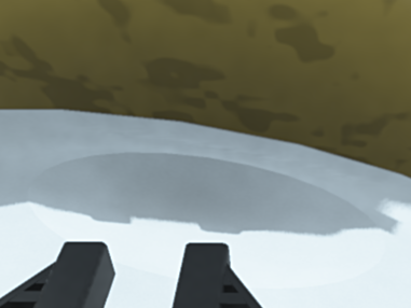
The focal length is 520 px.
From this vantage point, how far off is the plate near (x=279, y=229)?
123 millimetres
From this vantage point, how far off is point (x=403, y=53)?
68 millimetres
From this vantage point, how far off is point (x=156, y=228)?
136 millimetres
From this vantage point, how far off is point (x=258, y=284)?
168 millimetres
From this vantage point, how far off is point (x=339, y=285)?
154 millimetres
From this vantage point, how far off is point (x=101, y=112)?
98 millimetres
